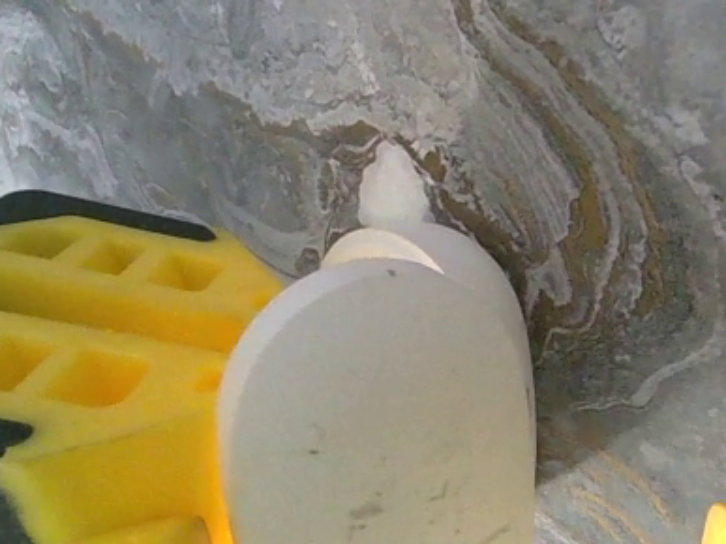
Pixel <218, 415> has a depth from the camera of 9 cm.
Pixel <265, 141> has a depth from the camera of 16 cm.
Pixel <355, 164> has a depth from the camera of 14 cm.
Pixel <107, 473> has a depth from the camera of 9 cm.
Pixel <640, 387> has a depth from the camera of 10 cm.
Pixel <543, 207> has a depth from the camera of 11 cm.
